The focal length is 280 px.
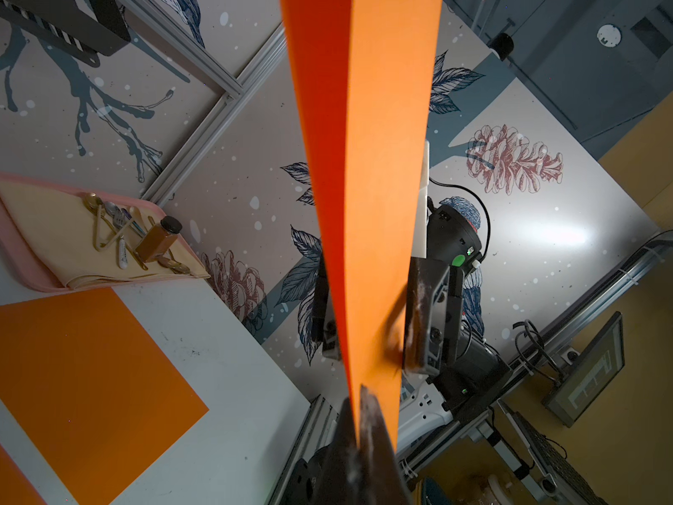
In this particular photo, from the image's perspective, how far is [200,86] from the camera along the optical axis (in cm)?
76.1

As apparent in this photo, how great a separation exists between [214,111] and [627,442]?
1.425m

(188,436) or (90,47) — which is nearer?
(90,47)

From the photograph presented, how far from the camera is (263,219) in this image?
838mm

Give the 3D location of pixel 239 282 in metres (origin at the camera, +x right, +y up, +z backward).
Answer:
(-0.285, -0.083, -0.868)

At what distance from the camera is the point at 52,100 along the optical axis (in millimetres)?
565

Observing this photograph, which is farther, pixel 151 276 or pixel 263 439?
pixel 151 276

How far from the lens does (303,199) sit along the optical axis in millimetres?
809

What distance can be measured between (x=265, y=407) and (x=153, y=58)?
75.5cm

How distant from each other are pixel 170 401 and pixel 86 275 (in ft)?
0.861

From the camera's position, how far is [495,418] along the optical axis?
731 millimetres

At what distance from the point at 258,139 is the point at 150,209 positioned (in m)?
0.356

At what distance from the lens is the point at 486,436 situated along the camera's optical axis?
2.333 ft

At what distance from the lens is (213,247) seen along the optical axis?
0.876 metres

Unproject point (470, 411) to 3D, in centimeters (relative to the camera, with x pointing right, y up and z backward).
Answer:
(22.6, -24.8, -46.3)

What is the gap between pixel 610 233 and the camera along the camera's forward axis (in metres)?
0.654

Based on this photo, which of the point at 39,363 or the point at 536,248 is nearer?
the point at 39,363

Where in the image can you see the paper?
(366, 176)
